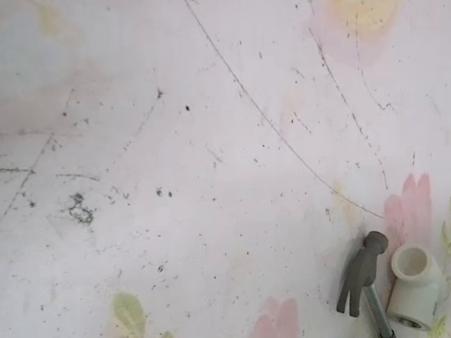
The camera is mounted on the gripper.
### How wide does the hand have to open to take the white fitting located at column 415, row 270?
39mm.

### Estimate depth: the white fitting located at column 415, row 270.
362mm.

